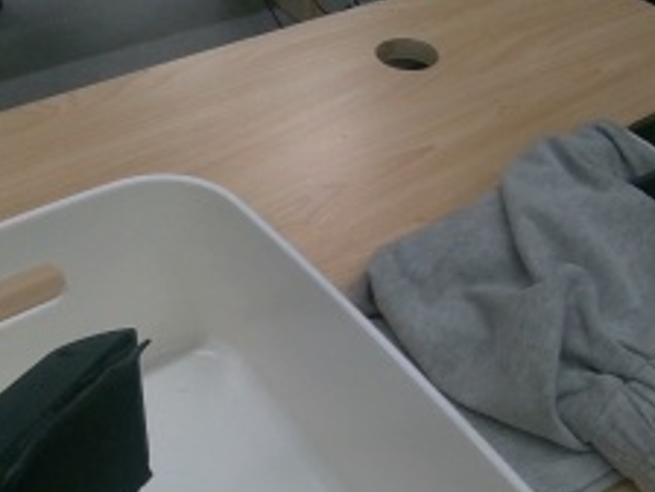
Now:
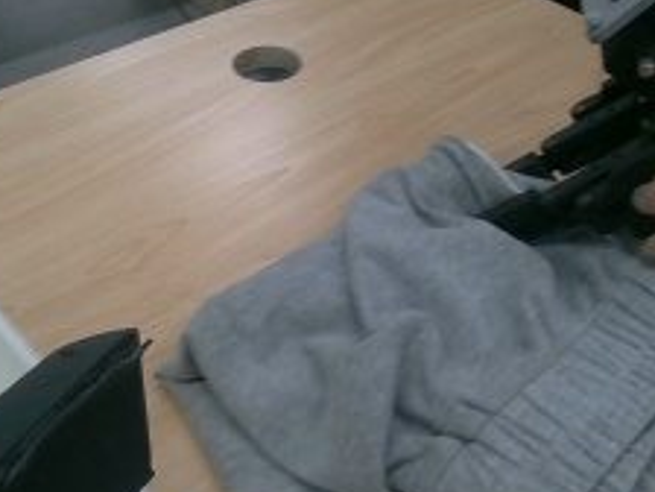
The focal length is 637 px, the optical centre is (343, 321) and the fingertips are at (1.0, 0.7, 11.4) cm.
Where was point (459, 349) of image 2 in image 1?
[611, 304]
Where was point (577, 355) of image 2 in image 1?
out of view
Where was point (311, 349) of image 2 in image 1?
[475, 296]
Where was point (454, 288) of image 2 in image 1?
[605, 251]
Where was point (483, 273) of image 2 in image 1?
[629, 240]
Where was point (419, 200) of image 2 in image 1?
[574, 164]
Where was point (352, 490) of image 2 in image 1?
[519, 415]
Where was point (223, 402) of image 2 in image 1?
[398, 335]
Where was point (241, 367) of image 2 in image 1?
[412, 307]
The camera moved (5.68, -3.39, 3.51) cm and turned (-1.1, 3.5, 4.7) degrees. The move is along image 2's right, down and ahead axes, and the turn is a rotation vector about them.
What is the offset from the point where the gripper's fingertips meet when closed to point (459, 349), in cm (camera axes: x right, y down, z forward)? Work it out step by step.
Match in image 1: (611, 304)
Lens distortion: small
Without the rotation = (611, 304) rotated by (1.1, -3.5, -4.7) degrees = (564, 272)
Disparity in x = 564 - 459 = 105 px
Pixels from centre = 564 - 343 = 221 px
Depth = (focal length · move right - pixels from centre · move ahead) / disparity = (637 · 5.68 - 221 · 3.51) / 105 = (3618.16 - 775.71) / 105 = 2842.45 / 105 = 27.1 cm
Right of the camera = (x - centre x) · depth / focal length = (459 - 343) · 27.1 / 637 = 4.9 cm
Down from the camera = (y - centre y) · depth / focal length = (349 - 321) · 27.1 / 637 = 1.2 cm
Offset = (right, down, depth) - fingertips = (4.9, 1.2, 27.1) - (1.0, 0.7, 11.4) = (3.9, 0.5, 15.7) cm
Would the fingertips close on that exact spot? no
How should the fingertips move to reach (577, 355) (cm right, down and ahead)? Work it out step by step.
Match in image 1: out of view, so can't triangulate
Depth by eye ≈ 25.2 cm
Right of the camera = (x - centre x) · depth / focal length = (577 - 343) · 25.2 / 637 = 9.3 cm
Down from the camera = (y - centre y) · depth / focal length = (355 - 321) · 25.2 / 637 = 1.3 cm
Offset = (right, down, depth) - fingertips = (9.3, 1.3, 25.2) - (1.0, 0.7, 11.4) = (8.3, 0.6, 13.8) cm
Would the fingertips close on that exact spot? no
